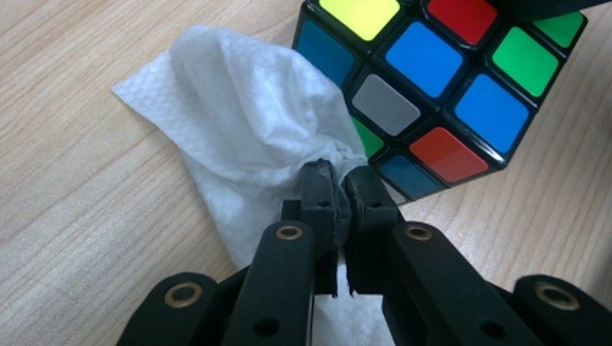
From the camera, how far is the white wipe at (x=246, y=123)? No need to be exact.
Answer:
It's 88 millimeters away.
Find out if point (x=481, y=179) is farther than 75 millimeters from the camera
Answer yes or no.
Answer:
Yes.
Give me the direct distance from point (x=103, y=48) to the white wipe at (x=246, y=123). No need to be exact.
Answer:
Looks like 71 millimeters.
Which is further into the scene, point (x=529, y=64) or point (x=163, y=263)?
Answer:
Point (x=163, y=263) is deeper.
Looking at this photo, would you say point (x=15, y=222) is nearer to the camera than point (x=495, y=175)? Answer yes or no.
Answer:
Yes.
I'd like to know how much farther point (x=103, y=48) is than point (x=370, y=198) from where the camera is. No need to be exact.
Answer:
Point (x=103, y=48) sits 41 millimeters further back.
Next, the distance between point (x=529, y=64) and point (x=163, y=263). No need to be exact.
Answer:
roughly 115 millimeters
